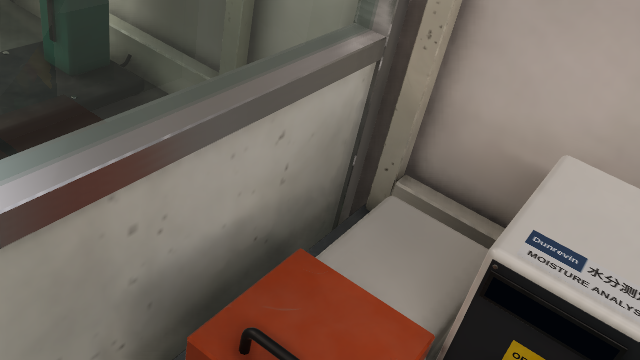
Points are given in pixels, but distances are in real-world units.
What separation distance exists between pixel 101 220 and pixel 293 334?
23.5 cm

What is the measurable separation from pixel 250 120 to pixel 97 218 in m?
0.221

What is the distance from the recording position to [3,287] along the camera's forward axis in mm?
544

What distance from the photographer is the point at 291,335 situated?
65.4 cm

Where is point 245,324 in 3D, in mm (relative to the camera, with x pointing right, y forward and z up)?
(-81, 654, -157)

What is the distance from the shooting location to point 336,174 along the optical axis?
3.511 ft

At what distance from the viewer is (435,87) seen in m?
0.981

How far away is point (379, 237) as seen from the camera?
0.884 metres

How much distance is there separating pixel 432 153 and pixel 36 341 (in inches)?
26.43

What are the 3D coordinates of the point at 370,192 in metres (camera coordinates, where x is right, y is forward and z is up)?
(0.091, 1.089, -0.023)

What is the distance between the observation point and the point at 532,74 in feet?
2.890

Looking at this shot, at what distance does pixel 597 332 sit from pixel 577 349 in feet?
0.101

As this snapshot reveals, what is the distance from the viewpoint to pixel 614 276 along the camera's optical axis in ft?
1.987

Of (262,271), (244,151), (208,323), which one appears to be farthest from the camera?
(262,271)

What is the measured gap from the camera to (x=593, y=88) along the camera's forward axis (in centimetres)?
83.9

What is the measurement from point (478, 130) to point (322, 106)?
262 mm

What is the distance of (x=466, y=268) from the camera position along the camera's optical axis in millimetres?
865

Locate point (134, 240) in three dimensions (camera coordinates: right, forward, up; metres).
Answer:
(-0.206, 0.672, -0.067)

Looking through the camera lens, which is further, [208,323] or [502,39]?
[502,39]

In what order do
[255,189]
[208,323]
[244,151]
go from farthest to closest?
1. [255,189]
2. [244,151]
3. [208,323]

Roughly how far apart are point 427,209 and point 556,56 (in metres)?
0.321

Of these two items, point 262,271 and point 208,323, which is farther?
point 262,271

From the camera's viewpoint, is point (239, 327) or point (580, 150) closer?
point (239, 327)
